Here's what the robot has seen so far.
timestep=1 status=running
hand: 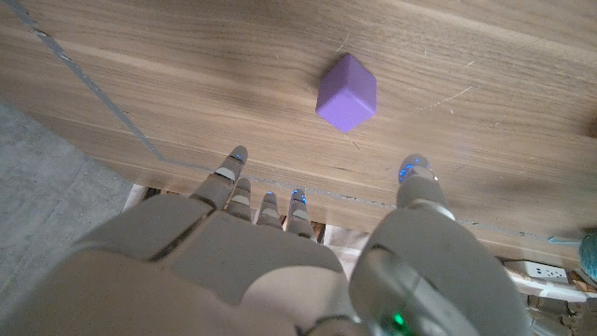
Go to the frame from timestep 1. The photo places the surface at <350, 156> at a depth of 33cm.
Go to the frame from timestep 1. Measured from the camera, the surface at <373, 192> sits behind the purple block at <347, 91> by 26cm.
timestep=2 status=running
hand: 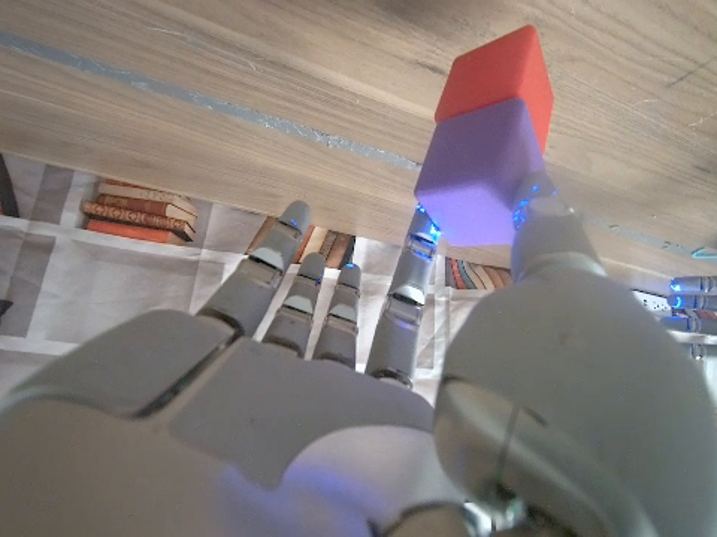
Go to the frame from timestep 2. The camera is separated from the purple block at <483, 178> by 12cm.
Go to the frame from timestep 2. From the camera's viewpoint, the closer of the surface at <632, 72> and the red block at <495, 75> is the red block at <495, 75>.
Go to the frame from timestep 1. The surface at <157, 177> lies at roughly 58cm from the camera.
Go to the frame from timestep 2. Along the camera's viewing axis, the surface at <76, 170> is 49cm out.
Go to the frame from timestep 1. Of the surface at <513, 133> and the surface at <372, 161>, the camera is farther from the surface at <372, 161>.
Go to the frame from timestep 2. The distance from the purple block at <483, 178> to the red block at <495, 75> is 5cm.
